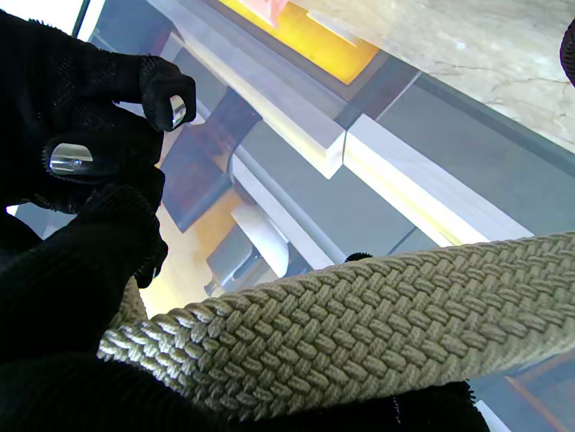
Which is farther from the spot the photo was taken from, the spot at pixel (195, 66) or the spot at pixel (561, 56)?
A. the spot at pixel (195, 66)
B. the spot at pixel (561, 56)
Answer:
A
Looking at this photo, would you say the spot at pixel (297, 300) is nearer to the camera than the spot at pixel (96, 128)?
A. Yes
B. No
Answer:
A
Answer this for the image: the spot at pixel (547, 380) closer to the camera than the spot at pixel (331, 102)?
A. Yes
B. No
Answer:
A
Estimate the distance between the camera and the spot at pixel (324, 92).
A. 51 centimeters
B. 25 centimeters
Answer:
A
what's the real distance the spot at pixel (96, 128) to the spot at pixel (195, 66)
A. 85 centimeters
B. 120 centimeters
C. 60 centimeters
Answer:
C
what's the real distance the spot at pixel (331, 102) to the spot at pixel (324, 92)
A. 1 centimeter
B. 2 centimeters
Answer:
B
